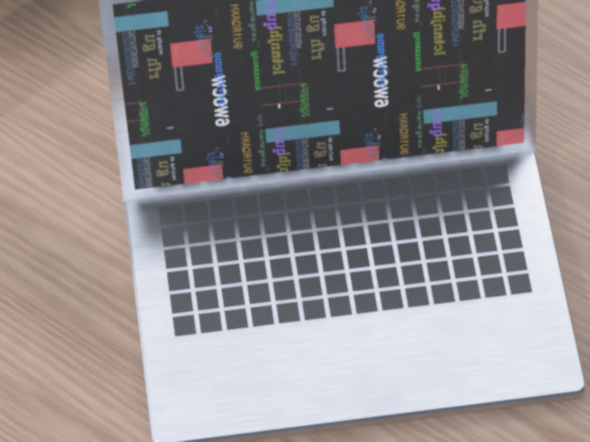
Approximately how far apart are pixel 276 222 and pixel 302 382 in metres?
0.14

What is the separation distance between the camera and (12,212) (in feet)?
6.39

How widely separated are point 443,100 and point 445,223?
0.09m

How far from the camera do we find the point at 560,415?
185.6cm

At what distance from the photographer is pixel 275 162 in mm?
1932

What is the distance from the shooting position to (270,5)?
6.021 feet

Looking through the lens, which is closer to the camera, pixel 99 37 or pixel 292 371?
pixel 292 371

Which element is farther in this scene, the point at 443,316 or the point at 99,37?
the point at 99,37

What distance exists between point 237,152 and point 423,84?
147mm

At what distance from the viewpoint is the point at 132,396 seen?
1.87 meters

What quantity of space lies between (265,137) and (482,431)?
27.1 cm

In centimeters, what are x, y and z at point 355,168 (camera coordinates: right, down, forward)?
(4.5, -3.9, 194.7)

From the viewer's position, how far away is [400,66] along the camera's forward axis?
1887mm

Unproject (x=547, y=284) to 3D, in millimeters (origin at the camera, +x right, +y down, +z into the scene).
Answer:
(184, 47, 1897)

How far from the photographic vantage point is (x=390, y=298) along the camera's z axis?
6.206ft

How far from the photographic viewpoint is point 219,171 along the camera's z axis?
6.336 feet
